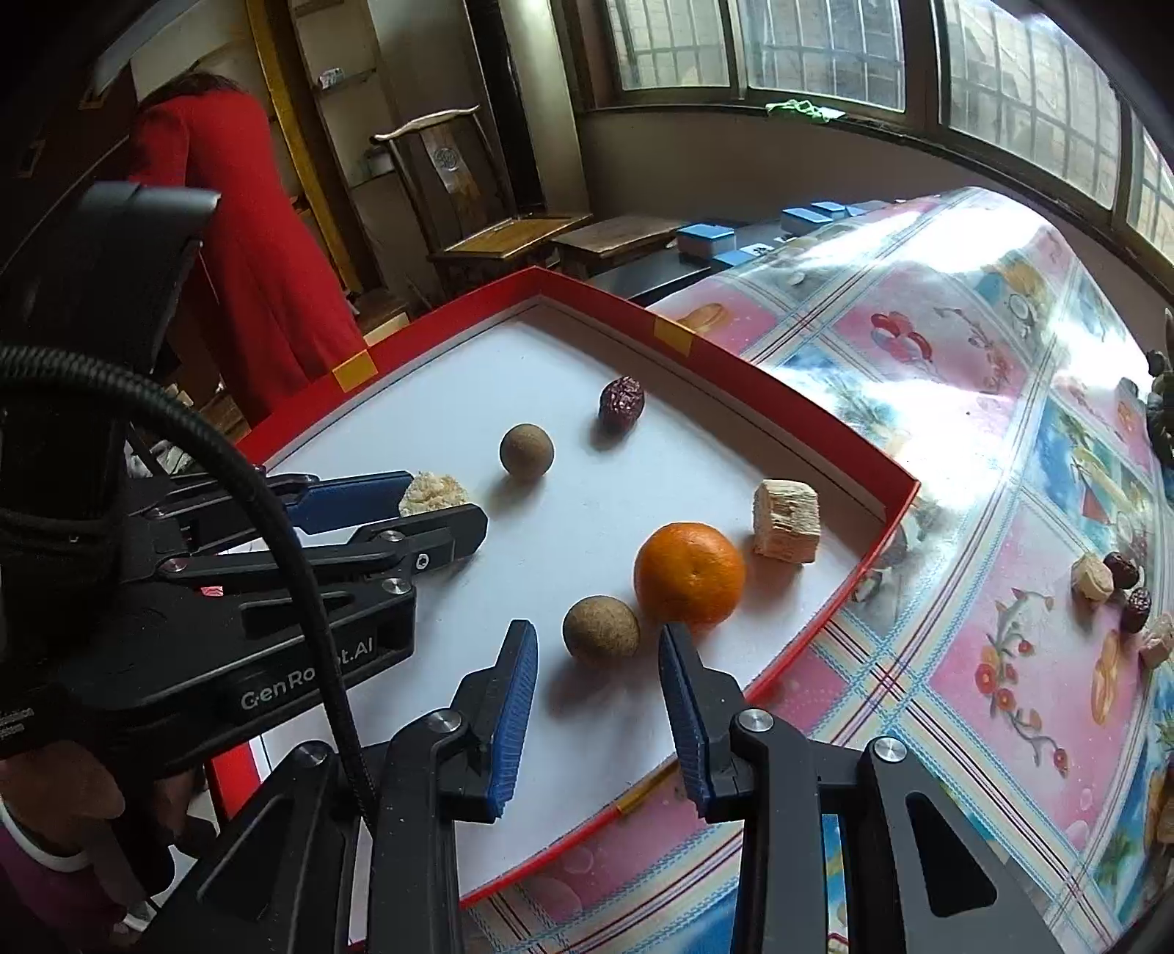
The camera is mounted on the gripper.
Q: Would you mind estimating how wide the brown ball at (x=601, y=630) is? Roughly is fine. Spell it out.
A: Two centimetres
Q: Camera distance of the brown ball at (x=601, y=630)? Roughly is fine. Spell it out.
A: Twelve centimetres
